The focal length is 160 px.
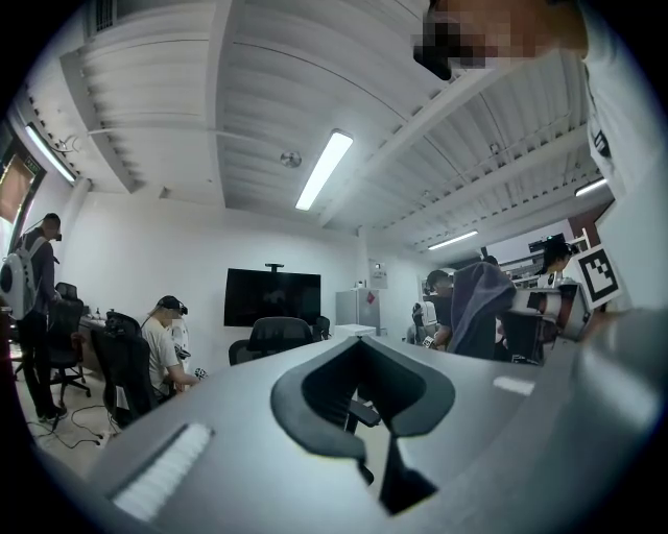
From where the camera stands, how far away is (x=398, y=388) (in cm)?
6.9

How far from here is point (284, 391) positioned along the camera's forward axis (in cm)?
5.2

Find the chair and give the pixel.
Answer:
[275,337]

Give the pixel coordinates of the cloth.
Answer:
(477, 308)
